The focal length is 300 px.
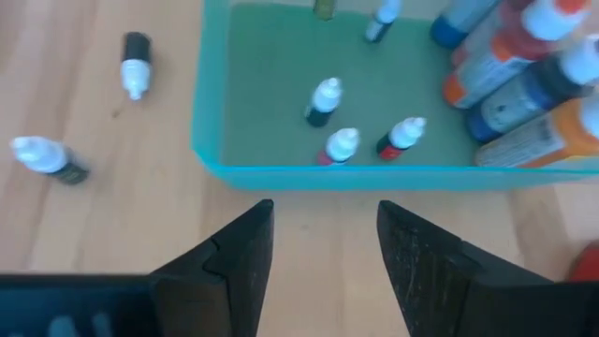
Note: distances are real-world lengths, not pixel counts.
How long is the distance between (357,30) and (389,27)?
0.029 metres

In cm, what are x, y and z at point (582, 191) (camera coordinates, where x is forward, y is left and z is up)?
(25.5, -24.2, -2.0)

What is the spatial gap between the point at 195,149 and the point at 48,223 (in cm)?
11.7

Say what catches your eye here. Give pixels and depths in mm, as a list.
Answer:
- tray (281, 173): 157 mm

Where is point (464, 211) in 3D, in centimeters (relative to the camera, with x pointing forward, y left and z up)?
(23.1, -12.8, -3.3)

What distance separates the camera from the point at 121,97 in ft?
0.706

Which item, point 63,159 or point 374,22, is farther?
point 374,22

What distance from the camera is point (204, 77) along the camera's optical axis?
16.9 cm

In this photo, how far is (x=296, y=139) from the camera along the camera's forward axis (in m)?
0.226

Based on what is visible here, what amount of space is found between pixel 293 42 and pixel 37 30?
7.52 inches

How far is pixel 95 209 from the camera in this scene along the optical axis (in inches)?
7.42

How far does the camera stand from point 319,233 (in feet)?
0.681

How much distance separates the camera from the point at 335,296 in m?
0.194

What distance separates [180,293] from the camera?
3.8 centimetres

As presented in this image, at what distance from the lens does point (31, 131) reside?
198 millimetres

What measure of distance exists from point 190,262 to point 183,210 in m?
0.146

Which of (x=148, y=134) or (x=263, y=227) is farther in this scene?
(x=148, y=134)
